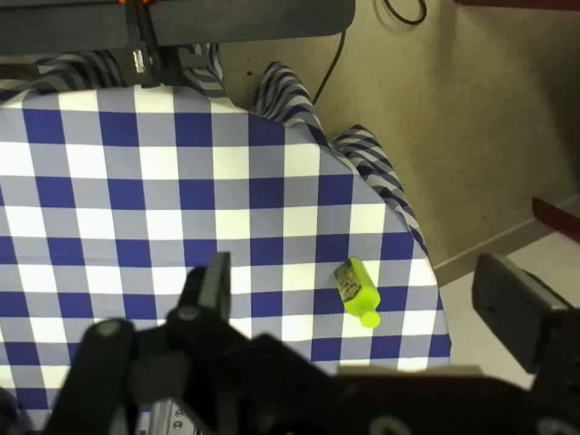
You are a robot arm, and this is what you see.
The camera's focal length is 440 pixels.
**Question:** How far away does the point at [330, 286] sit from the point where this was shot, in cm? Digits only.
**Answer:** 61.6

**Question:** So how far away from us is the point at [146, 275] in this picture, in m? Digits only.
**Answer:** 0.590

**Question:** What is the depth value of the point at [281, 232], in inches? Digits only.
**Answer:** 22.9

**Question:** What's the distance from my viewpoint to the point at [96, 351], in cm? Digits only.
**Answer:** 9.7

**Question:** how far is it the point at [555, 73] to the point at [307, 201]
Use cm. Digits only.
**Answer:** 118.2

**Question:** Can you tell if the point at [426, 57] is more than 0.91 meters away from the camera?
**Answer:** Yes.

